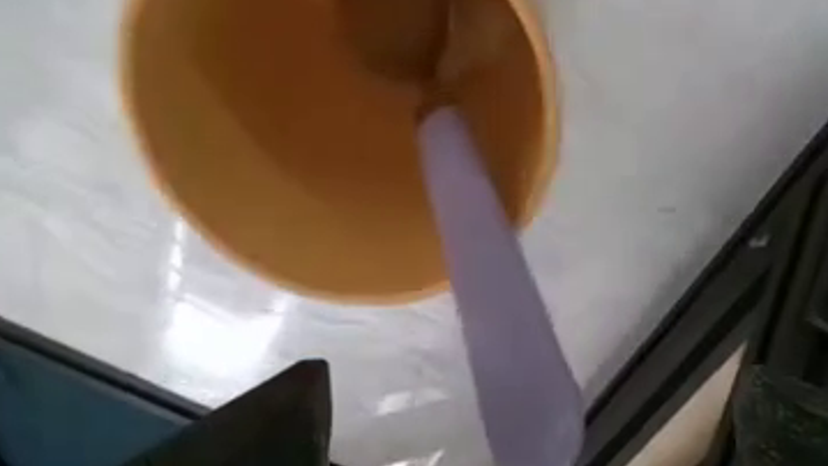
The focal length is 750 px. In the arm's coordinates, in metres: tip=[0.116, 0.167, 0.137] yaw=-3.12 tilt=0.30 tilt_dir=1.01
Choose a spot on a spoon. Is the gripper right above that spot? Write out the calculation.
Spoon: pixel (400, 19)
Spot straight below the gripper: (588, 60)
Error right in the image ≈ -0.055 m
Error up in the image ≈ 0.013 m
Image right, in the arm's axes = (cos(yaw), sin(yaw)) = (cos(-3.12), sin(-3.12)) = (-1.000, -0.022)
Image up, in the arm's axes = (-sin(yaw), cos(yaw)) = (0.022, -1.000)
Move = error right × image right + error up × image up = -0.055 × (-1.000, -0.022) + 0.013 × (0.022, -1.000) = (0.055, -0.012) m
Target = tip + move = (0.116, 0.167) + (0.055, -0.012) = (0.171, 0.155) m
Distance to move = √(0.055² + (-0.012)²) = 0.056 m
Lined up (within 0.02 m)? 0.056 ≥ 0.02, so no
